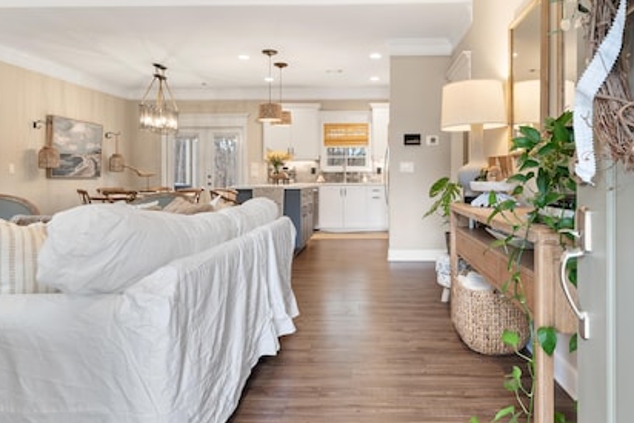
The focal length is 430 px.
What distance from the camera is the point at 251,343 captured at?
2.29 m

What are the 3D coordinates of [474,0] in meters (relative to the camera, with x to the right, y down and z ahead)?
(1.48, -1.97, 3.66)

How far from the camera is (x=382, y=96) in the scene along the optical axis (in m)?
8.01

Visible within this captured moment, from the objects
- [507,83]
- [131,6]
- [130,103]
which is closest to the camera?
[507,83]

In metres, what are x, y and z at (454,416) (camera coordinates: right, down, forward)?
(0.62, 0.90, 1.90)

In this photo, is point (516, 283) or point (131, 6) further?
point (131, 6)

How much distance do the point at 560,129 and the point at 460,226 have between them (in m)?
1.57

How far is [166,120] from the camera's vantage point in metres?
5.93

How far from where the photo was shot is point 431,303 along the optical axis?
3483mm

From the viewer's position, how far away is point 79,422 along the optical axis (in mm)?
1486

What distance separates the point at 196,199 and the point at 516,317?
13.5ft

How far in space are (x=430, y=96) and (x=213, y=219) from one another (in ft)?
12.6

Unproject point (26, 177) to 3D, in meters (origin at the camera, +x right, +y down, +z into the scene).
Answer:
(-3.90, -0.51, 6.38)

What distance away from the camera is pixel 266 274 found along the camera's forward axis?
8.74ft

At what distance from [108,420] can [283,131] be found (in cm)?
708

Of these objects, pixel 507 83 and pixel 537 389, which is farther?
pixel 507 83

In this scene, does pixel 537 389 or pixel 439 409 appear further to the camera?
pixel 439 409

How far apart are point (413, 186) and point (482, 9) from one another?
2.36m

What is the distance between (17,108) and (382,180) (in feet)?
18.2

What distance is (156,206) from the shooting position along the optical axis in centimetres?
336

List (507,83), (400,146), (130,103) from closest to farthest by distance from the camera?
(507,83)
(400,146)
(130,103)

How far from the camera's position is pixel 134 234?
4.92 ft

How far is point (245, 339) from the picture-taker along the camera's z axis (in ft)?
7.06
